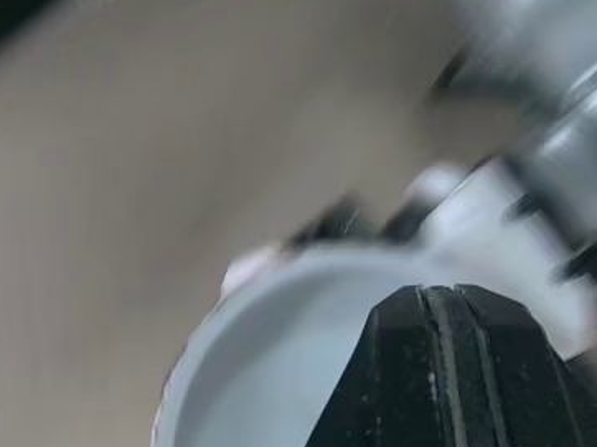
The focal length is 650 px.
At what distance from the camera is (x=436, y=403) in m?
0.063

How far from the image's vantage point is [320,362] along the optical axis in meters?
0.103

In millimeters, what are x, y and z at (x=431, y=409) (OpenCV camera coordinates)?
(13, 18, 62)

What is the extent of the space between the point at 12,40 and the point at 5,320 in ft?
0.341

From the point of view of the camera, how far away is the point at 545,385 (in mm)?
65

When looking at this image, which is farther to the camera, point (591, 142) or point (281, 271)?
point (591, 142)

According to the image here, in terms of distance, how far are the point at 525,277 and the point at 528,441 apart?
0.125 metres

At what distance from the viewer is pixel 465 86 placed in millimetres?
275

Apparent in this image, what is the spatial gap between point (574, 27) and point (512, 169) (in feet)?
0.168

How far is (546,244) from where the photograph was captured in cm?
19.9

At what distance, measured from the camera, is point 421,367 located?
67mm

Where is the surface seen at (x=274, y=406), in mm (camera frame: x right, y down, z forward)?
(-4, 28, 99)

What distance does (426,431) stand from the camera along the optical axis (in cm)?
6.0

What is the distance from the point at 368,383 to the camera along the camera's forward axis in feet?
0.224

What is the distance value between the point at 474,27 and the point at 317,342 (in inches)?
6.42

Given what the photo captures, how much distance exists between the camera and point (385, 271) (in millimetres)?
103

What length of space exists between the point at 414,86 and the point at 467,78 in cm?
2.3

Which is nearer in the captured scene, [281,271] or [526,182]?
[281,271]

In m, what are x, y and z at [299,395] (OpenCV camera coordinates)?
(0.000, 0.027, 0.101)
